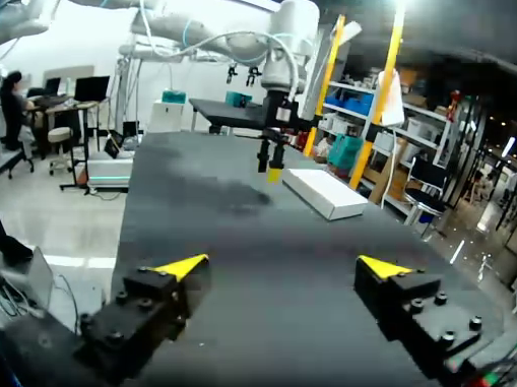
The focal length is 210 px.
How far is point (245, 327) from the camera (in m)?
0.204
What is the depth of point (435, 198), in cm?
138.7
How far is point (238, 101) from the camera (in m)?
2.285
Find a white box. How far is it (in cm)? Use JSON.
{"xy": [330, 196], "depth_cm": 51.8}
